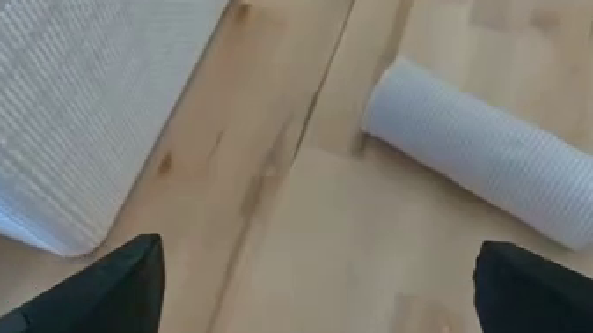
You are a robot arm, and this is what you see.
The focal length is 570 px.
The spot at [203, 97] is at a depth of forty-three centimetres.
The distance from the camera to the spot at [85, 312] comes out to seven centimetres.
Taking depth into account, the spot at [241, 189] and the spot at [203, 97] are eight centimetres apart.
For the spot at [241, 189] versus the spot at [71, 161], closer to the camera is the spot at [71, 161].
